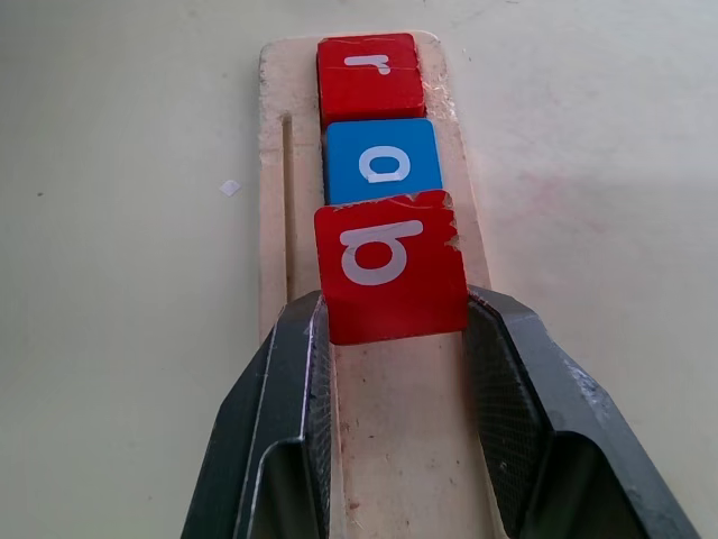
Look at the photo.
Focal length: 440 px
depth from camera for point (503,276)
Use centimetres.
12.4 centimetres
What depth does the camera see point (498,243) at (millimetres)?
128 millimetres
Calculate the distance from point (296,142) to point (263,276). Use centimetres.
4.4 centimetres
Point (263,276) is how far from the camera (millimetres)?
118 millimetres
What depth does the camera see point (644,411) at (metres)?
0.109 metres
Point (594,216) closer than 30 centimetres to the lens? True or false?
true
